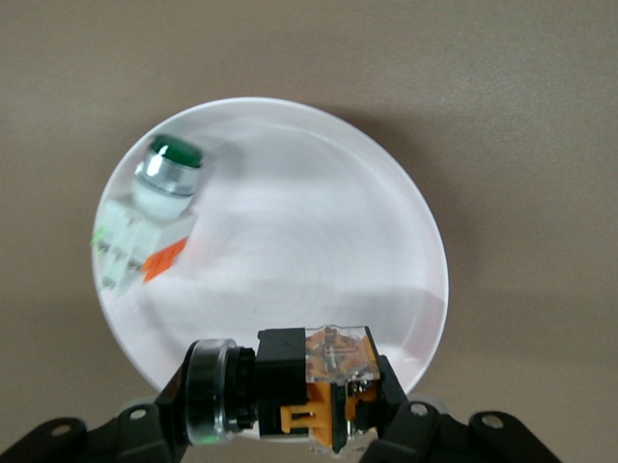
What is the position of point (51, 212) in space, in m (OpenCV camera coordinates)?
(-0.155, -0.012, 0.221)

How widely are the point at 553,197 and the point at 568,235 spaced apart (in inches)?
0.80

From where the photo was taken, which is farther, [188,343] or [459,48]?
[188,343]

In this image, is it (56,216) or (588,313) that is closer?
(588,313)

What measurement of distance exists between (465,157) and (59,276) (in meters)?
0.246

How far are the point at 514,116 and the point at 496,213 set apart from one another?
0.045m

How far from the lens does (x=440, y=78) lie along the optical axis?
166 millimetres

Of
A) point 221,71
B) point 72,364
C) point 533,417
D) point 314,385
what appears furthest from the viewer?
point 72,364

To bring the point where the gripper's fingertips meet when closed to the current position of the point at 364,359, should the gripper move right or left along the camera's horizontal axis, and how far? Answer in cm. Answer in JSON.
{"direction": "right", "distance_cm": 2.9}

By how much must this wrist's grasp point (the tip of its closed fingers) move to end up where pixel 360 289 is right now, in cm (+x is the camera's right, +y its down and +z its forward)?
(3.7, -3.0, 3.2)

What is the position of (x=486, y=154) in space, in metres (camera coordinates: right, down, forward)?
(0.080, -0.036, 0.171)

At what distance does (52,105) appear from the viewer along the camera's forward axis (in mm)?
202

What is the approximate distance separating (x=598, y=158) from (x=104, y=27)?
242 millimetres

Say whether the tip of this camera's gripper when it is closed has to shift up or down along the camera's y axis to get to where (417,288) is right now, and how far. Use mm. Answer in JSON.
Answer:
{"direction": "up", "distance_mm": 32}

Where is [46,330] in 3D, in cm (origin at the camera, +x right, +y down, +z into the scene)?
(-17.7, 6.5, 24.7)

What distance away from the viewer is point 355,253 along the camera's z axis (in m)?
0.191

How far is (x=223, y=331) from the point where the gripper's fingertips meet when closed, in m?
0.069

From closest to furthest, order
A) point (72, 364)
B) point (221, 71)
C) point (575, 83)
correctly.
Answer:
point (575, 83)
point (221, 71)
point (72, 364)

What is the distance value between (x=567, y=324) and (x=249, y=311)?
0.166m

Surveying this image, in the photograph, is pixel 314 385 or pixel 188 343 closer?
pixel 314 385

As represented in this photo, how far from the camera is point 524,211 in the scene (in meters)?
0.175

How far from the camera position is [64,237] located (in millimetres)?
225

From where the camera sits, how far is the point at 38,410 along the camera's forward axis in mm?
269

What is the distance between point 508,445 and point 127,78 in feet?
0.719

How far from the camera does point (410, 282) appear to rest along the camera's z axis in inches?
7.41

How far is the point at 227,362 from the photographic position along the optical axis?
0.418 feet

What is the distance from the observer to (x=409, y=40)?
16.4 cm
